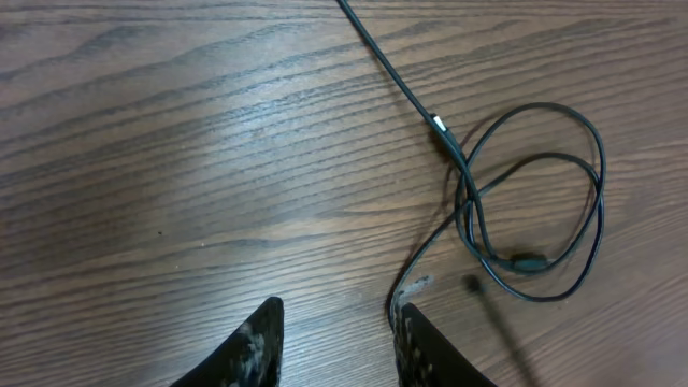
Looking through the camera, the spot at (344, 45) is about 0.221 m away.
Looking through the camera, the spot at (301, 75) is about 0.214 m away.
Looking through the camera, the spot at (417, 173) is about 0.257 m away.
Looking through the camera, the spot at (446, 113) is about 0.257 m away.
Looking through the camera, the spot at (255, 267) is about 0.225 m away.
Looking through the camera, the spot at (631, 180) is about 0.350 m away.
